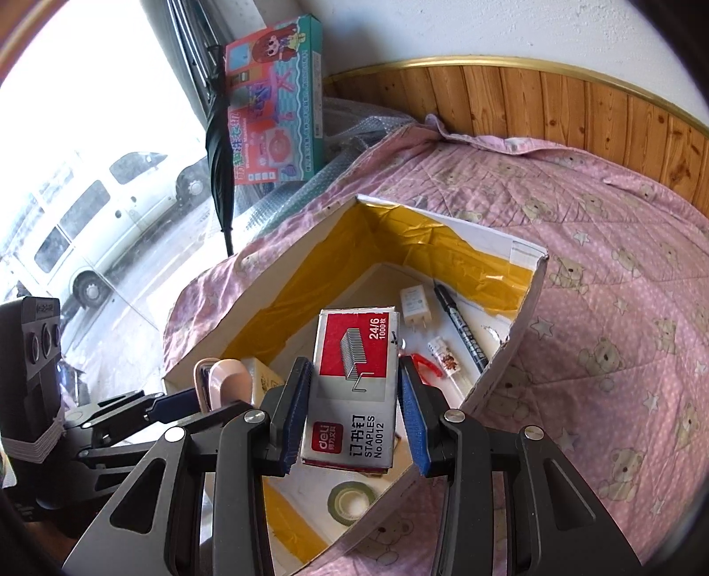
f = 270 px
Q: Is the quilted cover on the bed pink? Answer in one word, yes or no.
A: Yes
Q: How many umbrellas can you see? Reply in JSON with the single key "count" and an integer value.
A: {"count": 1}
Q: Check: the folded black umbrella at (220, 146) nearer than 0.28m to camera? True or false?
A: False.
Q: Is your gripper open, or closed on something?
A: Closed on a staples box
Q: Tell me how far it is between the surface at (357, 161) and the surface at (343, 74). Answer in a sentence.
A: I get 0.395m.
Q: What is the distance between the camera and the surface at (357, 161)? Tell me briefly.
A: 0.570m.
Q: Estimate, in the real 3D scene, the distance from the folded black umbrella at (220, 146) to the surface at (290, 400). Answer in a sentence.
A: The distance is about 0.687m.
